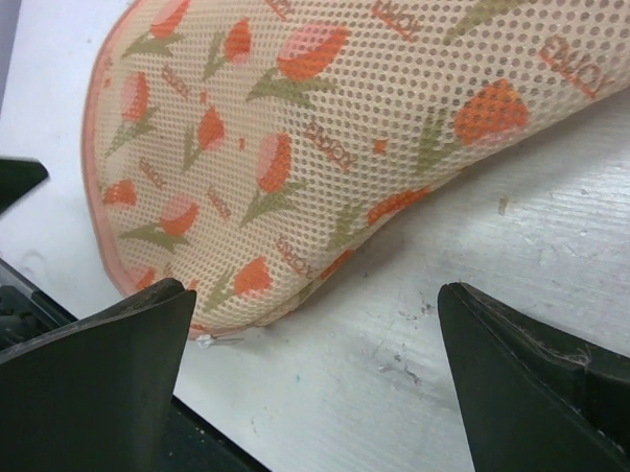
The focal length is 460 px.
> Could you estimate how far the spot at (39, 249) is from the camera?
Roughly 0.459 meters
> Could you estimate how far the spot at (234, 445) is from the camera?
Roughly 0.254 meters
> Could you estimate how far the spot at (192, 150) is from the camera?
Roughly 0.228 meters
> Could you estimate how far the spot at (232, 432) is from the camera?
Roughly 0.253 meters
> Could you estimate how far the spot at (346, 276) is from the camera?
Roughly 0.214 meters
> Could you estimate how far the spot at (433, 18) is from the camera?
Roughly 0.137 meters
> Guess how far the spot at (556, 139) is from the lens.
Roughly 0.161 meters
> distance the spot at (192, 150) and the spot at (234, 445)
Roughly 0.163 meters
